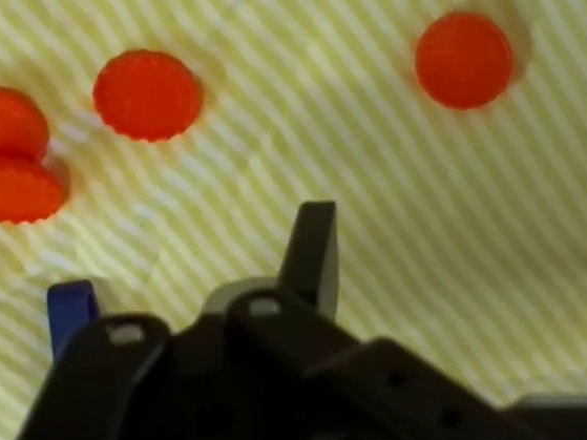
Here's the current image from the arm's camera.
The camera is separated from the lone chip near (464, 59) by 248mm.
Measured across, the lone chip near (464, 59) comes to 32mm.
